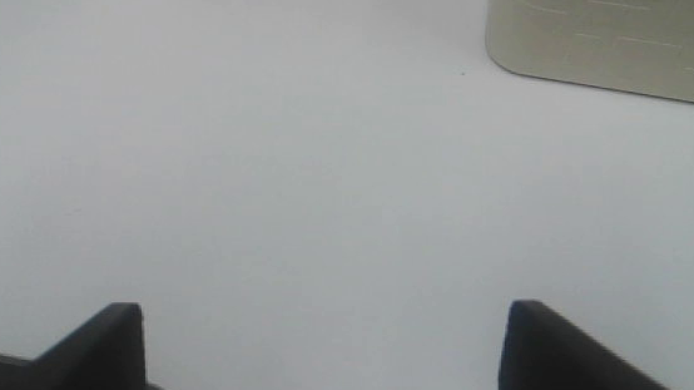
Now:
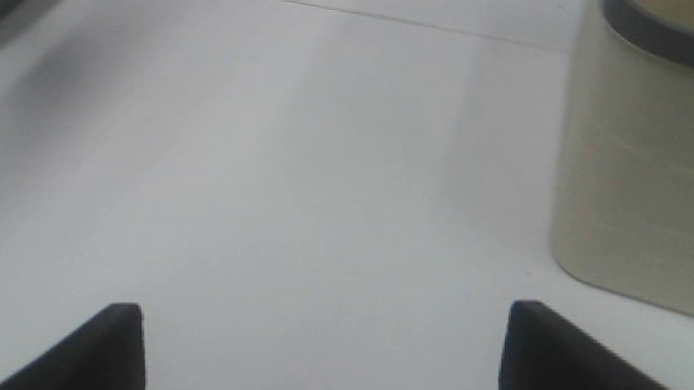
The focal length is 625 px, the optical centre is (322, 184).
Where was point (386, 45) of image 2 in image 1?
out of view
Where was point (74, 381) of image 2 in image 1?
on the gripper
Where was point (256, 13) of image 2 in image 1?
out of view
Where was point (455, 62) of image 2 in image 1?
out of view
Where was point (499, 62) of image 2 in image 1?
out of view
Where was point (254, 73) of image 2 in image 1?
out of view
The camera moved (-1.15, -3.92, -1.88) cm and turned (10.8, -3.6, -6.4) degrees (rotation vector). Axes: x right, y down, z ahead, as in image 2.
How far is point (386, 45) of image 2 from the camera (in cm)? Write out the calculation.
In image 1: out of view, so can't triangulate
Estimated depth ≈ 52.8 cm
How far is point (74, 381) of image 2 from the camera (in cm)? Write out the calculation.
In image 1: it moves with the camera, so can't triangulate
Estimated depth ≈ 8.9 cm
